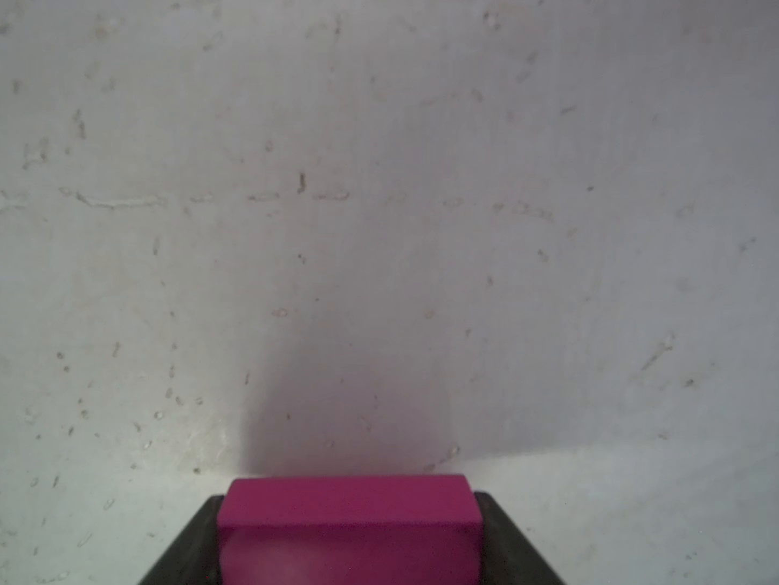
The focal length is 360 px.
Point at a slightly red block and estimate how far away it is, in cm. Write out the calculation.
Pixel: (332, 548)
Edge pixels: (220, 551), (481, 547)
Size in pixels = √((481 - 220)² + (551 - 547)²) = 261 px
Actual size ≈ 6.0 cm
Distance from the camera = focal length · actual size / size in pixels = 360 · 6.0 / 261 = 8.3 cm
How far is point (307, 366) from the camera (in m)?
0.101
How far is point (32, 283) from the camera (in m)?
0.093
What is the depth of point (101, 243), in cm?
9.1
